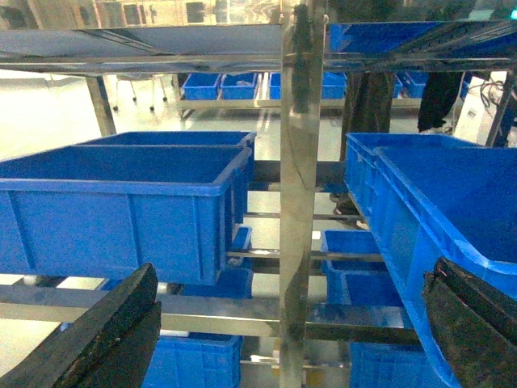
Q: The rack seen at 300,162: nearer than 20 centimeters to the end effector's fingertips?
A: no
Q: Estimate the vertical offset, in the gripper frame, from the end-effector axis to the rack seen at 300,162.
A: 6.8 centimeters down
